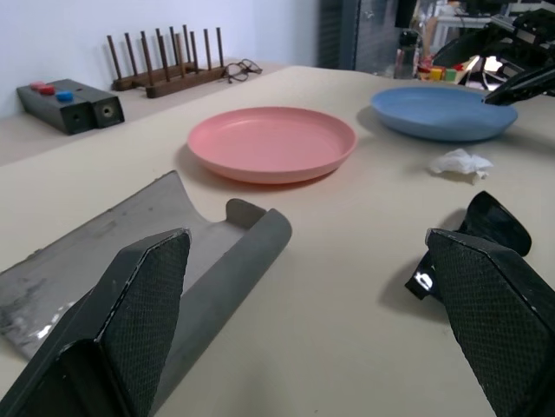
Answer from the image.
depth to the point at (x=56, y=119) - 49 cm
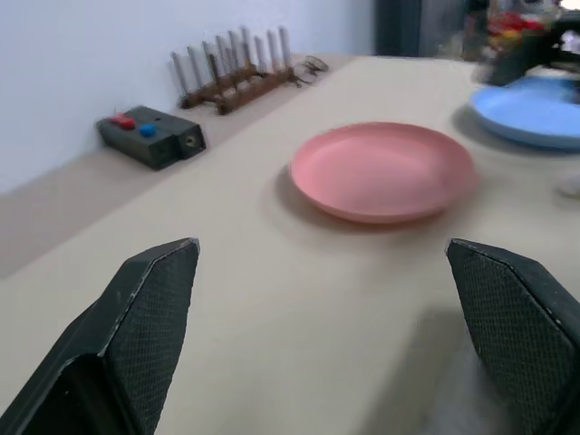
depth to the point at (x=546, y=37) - 24 cm
